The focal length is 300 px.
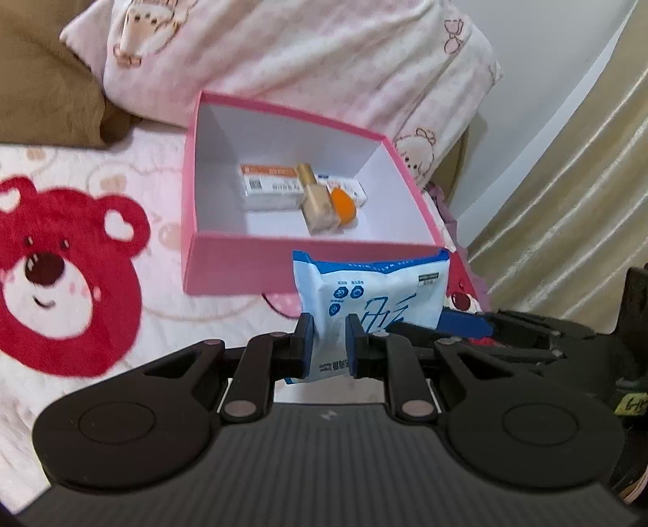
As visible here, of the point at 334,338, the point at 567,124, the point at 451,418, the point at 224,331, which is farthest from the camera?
the point at 567,124

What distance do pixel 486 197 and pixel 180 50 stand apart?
1017mm

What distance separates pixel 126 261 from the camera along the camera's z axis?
0.856ft

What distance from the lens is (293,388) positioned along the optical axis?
277 mm

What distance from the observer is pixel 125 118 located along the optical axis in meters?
0.322

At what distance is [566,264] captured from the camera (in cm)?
59.4

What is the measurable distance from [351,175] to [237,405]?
467mm

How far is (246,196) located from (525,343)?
320 millimetres

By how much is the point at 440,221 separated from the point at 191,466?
23.39 inches

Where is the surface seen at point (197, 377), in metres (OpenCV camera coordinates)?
(-0.034, 0.033, 0.070)

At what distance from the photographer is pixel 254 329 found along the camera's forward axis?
11.64 inches

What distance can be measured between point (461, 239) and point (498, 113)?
0.496 metres

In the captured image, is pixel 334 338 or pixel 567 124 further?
pixel 567 124

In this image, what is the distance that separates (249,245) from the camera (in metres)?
0.226

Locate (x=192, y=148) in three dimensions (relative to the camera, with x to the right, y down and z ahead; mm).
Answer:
(-124, -95, 251)

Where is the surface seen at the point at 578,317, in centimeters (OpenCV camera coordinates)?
(65.8, 17.3, 56.8)

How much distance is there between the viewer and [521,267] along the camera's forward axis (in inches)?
27.84

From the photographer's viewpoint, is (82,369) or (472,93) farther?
(472,93)

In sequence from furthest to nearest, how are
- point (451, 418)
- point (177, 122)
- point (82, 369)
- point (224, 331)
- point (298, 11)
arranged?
1. point (177, 122)
2. point (298, 11)
3. point (224, 331)
4. point (82, 369)
5. point (451, 418)

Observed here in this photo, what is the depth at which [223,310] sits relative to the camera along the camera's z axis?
29.1 cm

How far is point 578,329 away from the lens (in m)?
0.158

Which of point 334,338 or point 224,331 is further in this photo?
point 224,331

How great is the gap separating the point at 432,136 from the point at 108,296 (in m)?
0.527
